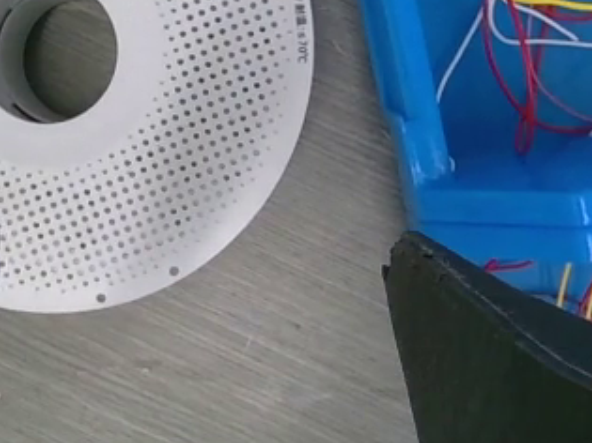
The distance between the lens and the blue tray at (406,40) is 280 millimetres.
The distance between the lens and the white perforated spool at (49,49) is 323 millimetres.
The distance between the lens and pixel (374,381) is 360 millimetres.
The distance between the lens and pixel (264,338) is 353 millimetres.
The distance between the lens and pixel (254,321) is 351 millimetres.
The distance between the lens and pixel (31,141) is 265 millimetres.
